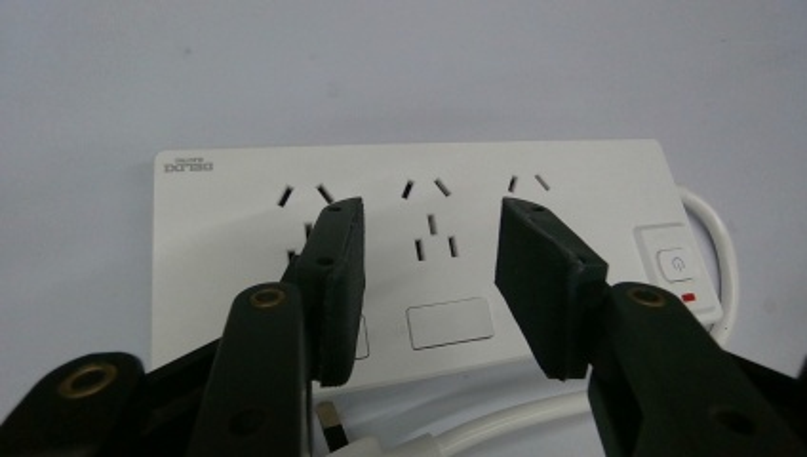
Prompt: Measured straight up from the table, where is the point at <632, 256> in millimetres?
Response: 24

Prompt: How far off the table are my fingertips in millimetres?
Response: 55

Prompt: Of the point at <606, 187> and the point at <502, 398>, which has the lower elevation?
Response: point at <502, 398>

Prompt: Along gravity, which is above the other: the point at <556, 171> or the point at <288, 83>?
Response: point at <556, 171>

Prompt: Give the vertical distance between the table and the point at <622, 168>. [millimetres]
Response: 25

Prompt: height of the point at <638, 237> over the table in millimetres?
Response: 25

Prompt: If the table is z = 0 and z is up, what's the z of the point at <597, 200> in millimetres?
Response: 25

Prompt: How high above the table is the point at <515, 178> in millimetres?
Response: 25

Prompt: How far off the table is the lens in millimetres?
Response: 160

